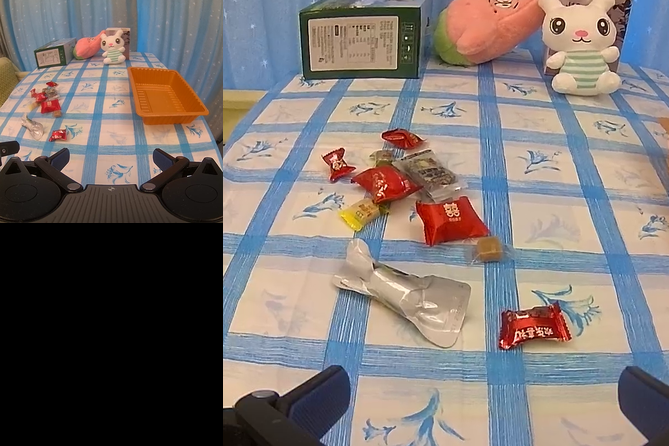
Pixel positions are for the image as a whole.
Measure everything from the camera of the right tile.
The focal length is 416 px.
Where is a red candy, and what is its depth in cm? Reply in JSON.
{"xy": [534, 327], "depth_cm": 30.8}
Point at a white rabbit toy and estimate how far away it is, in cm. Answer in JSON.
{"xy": [582, 43], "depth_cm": 58.2}
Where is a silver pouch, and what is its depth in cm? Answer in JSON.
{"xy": [407, 296], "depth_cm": 30.9}
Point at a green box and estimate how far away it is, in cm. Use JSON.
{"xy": [365, 35], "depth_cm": 57.1}
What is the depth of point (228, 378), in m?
0.260
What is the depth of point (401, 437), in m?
0.252
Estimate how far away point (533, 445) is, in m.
0.257
